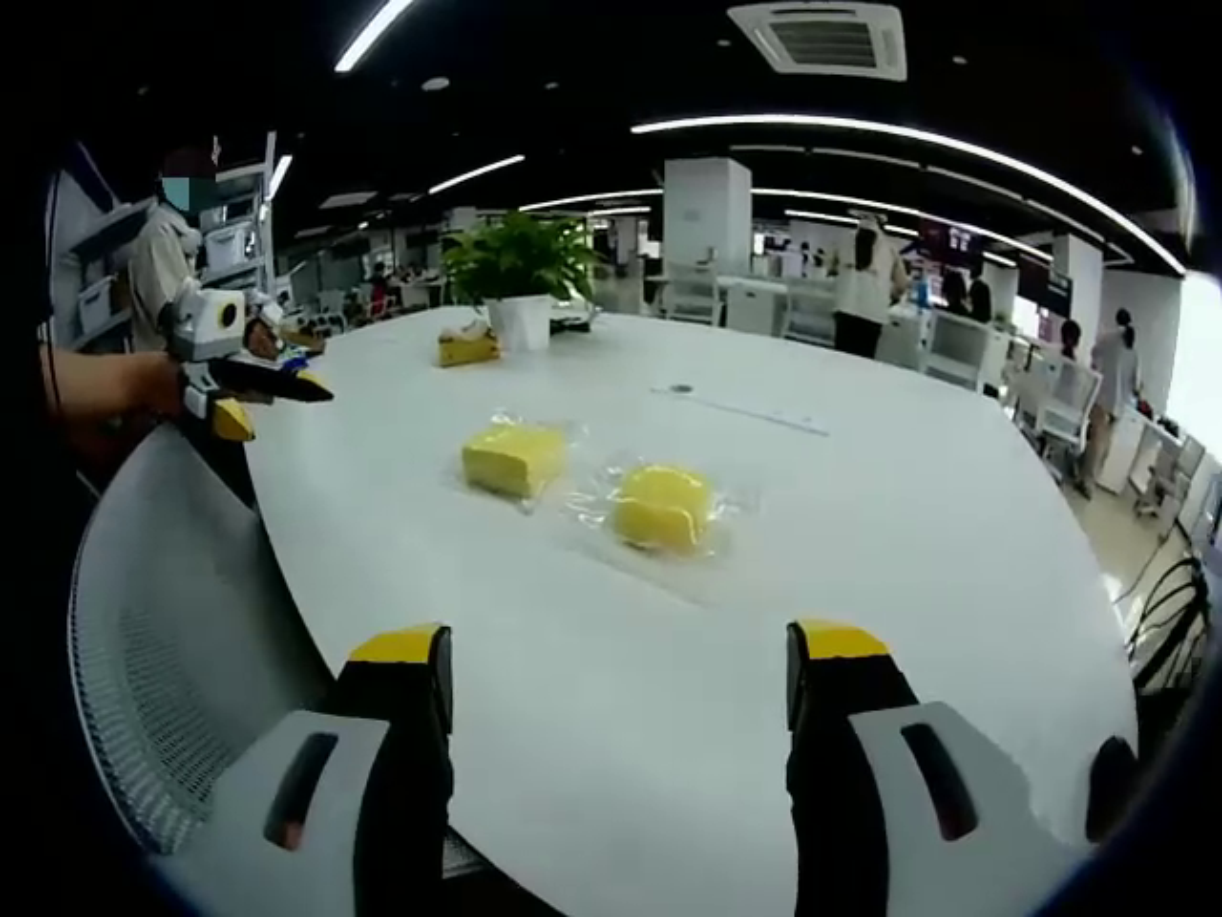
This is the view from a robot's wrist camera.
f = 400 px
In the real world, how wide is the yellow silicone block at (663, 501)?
A grasp on the yellow silicone block at (663, 501) requires a jaw opening of about 7.4 centimetres.
